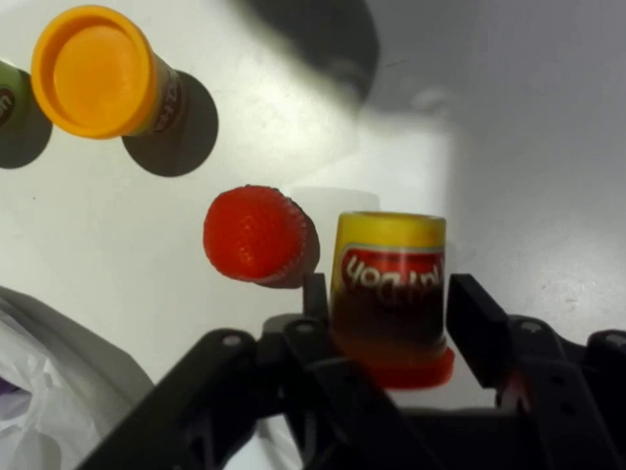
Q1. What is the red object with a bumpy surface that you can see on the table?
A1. It looks like a strawberry.

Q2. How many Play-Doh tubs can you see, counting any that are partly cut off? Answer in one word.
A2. Three

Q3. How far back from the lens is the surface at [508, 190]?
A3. 0.218m

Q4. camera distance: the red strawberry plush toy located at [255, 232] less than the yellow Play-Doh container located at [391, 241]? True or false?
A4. False

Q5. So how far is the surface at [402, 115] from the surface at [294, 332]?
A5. 0.136m

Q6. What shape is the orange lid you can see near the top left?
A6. Round, like a disc

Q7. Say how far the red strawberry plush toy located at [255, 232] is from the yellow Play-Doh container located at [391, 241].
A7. 0.061m

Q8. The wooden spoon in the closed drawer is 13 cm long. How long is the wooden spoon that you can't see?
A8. The wooden spoon is 13 cm long.

